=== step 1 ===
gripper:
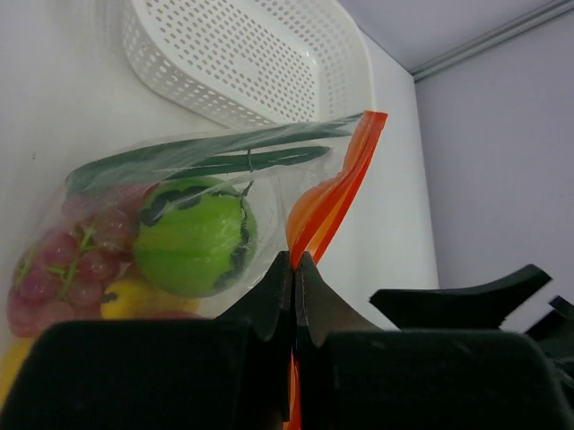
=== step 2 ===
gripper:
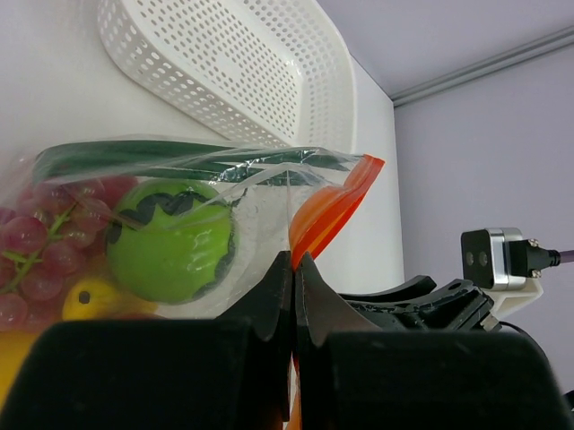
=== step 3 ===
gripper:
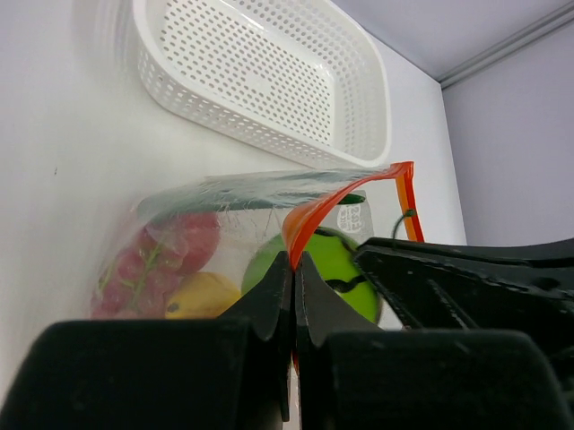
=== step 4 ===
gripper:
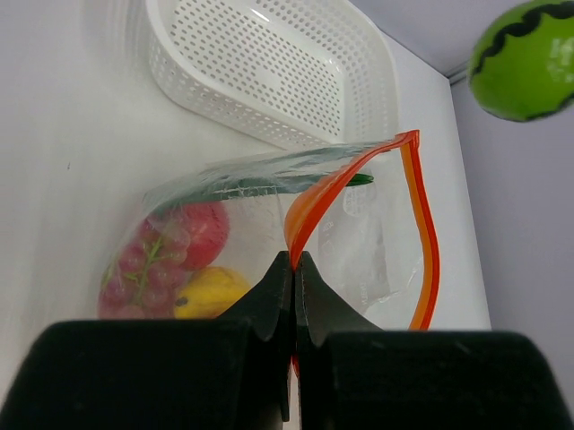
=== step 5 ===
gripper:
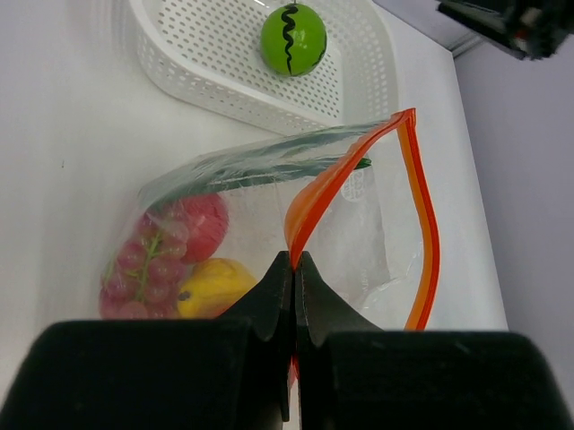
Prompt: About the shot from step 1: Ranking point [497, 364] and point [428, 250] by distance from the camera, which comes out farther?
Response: point [428, 250]

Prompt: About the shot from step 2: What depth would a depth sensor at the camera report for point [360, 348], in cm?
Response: 3.3 centimetres

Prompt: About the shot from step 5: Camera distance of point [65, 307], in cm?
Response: 27.9 centimetres

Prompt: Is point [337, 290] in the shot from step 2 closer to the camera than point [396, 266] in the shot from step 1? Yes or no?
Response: yes

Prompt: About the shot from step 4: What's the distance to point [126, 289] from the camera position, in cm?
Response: 27.4 centimetres

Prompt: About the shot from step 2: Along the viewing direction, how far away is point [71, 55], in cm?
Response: 29.6 centimetres

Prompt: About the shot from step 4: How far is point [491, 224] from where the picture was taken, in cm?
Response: 76.0 centimetres

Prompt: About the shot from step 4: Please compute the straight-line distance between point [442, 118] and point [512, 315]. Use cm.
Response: 44.5 centimetres

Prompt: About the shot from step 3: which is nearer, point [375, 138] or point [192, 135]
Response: point [192, 135]

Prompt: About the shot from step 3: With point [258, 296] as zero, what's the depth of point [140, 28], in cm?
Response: 19.9 centimetres

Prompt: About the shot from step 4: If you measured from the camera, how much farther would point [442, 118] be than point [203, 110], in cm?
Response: 40.8 centimetres

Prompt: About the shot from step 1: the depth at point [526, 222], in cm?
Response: 70.5 centimetres

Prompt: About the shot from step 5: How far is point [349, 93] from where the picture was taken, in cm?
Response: 54.1 centimetres

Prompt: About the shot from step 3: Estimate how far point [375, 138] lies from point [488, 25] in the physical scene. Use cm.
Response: 47.3 centimetres

